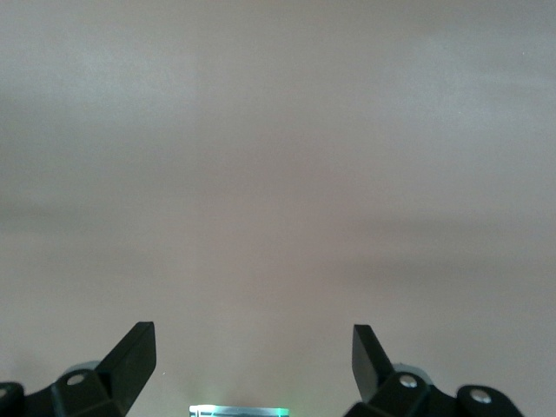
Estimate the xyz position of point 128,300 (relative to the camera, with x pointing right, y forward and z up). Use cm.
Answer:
(-27.8, 61.1, -16.5)

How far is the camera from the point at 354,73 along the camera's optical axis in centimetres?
53.1

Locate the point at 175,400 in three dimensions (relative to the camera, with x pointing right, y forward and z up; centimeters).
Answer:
(-20.6, 65.8, -37.7)

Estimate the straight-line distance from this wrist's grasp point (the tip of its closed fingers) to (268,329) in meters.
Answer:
0.490

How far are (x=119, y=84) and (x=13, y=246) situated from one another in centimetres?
34.5

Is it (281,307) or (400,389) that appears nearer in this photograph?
(400,389)

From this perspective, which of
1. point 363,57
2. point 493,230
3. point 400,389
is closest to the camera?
point 400,389

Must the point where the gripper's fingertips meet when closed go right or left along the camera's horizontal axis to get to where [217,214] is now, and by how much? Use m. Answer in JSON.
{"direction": "left", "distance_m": 0.097}

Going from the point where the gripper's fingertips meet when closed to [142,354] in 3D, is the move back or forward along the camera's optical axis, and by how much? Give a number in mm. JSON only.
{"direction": "back", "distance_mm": 27}

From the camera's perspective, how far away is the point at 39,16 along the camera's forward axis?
0.511m

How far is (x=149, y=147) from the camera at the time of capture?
55.3 centimetres

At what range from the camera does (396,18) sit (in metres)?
0.514

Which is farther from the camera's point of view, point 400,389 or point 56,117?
point 56,117

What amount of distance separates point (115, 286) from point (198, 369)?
22.3cm

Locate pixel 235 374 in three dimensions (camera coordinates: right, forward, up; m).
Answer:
(-0.086, 0.645, -0.319)

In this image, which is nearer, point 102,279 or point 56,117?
point 56,117

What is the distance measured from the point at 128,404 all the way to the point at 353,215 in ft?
1.630

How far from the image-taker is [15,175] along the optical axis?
562 millimetres

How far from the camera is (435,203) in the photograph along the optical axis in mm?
576

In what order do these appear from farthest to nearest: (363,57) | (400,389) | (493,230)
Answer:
(493,230) → (363,57) → (400,389)

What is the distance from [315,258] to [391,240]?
0.136m

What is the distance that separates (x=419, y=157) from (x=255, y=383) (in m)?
0.517

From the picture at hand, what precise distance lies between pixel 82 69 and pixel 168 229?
289 millimetres

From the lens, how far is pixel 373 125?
54.8 cm

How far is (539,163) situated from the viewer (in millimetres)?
562

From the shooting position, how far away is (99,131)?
547 mm

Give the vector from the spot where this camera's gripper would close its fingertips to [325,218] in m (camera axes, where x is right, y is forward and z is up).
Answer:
(0.088, 0.417, 0.045)
